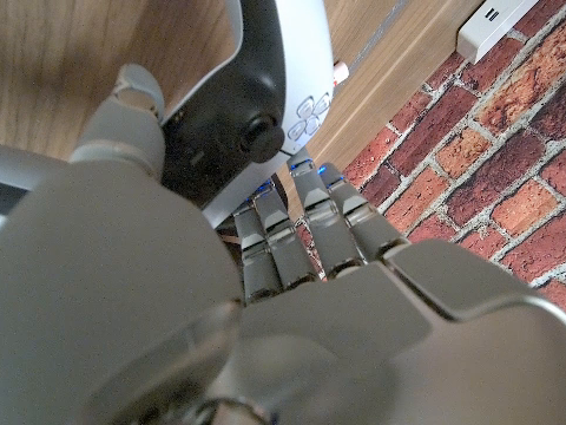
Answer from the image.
[request] How far off is the surface at [15, 339] from whoever took this picture in inches?
[reply] It's 1.6 inches away.
[request] Give me the range from the camera to the surface at [198, 95]. [inches]
[reply] Somewhere near 3.8 inches.
[request] Looking at this photo, what's the depth of the surface at [489, 276] in inches?
[reply] It's roughly 2.4 inches from the lens.
[request] Depth estimate for the surface at [41, 20], please. [inches]
[reply] The surface at [41, 20] sits about 5.5 inches away.
[request] Depth reading at the surface at [72, 213] in inches?
[reply] Approximately 2.1 inches.
